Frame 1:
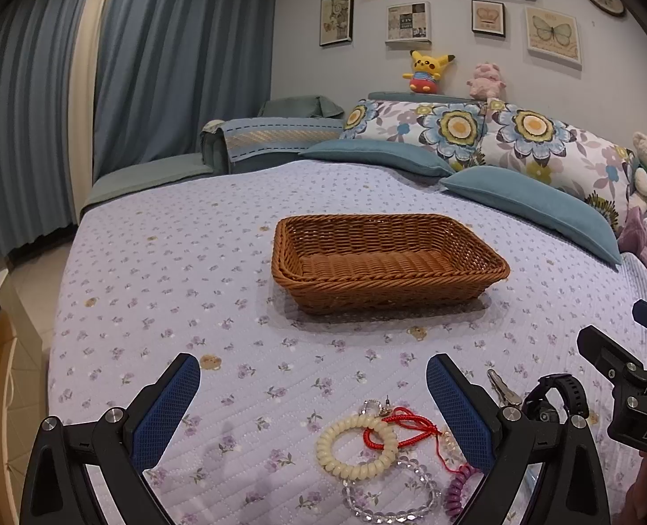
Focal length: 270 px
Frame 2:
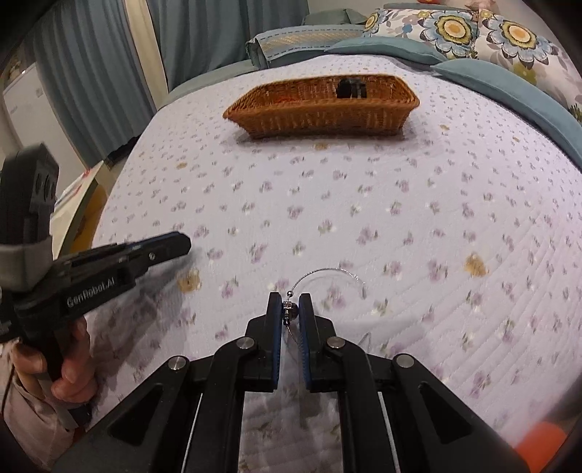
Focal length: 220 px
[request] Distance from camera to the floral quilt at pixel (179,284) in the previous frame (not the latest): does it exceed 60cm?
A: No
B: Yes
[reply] A
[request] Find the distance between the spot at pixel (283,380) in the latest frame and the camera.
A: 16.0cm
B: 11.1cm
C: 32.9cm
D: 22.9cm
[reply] B
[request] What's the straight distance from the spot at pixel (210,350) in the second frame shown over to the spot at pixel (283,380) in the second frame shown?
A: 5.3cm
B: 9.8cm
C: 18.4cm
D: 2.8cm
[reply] A
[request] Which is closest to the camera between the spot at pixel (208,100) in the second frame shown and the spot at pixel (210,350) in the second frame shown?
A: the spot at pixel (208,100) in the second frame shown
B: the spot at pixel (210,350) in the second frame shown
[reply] B
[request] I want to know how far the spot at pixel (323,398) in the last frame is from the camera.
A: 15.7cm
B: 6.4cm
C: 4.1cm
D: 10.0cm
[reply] D
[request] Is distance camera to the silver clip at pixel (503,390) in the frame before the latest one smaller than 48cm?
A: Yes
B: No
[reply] A
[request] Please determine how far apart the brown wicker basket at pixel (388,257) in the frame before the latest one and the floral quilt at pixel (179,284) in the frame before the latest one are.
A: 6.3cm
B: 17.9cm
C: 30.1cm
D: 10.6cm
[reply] C
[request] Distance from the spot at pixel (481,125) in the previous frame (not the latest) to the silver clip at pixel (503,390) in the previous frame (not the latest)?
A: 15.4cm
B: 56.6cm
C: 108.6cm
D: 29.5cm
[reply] C
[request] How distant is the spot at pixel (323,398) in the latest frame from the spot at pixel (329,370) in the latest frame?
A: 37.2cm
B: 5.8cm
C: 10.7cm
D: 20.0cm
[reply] B
